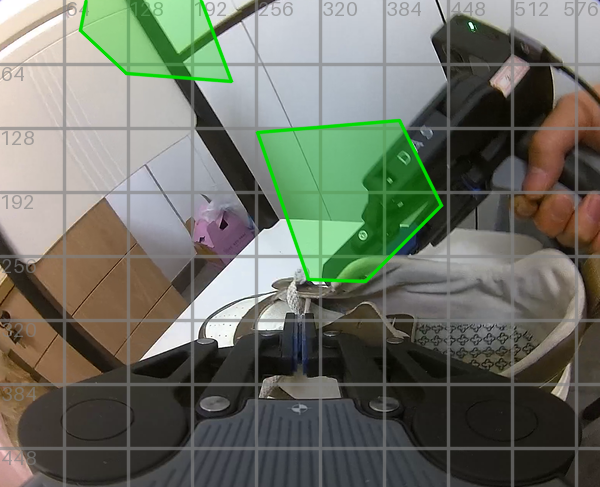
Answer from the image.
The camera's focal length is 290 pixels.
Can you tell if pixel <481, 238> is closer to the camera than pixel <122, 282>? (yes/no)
Yes
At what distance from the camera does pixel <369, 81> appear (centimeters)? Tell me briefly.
Estimated at 43.5 cm.
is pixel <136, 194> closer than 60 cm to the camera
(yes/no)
No
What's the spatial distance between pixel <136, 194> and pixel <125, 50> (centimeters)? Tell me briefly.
84.9 cm
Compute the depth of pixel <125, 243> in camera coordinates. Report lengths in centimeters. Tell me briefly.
Somewhere near 57.6 cm.
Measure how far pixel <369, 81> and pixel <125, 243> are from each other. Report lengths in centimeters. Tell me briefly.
60.6 cm
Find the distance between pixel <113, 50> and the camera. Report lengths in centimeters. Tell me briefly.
Maybe 25.5 cm.
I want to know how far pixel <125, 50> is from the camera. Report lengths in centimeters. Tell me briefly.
Roughly 26.6 cm.
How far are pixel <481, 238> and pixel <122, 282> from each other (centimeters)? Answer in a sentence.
I get 67.7 cm.
